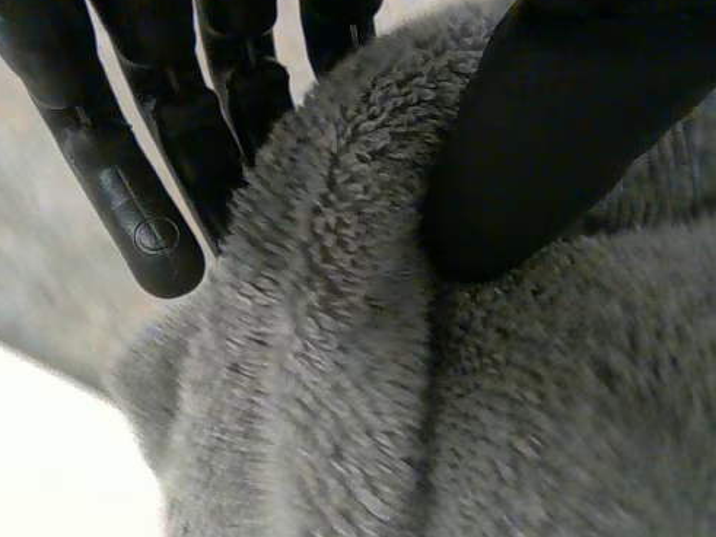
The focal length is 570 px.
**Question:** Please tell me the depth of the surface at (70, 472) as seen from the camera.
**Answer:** 0.408m

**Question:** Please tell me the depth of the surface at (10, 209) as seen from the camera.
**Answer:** 0.453m

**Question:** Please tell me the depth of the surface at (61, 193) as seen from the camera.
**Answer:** 0.459m

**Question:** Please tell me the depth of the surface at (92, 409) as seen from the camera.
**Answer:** 0.460m

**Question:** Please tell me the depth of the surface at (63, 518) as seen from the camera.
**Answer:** 0.383m

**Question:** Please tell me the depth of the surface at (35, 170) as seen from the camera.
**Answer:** 0.453m

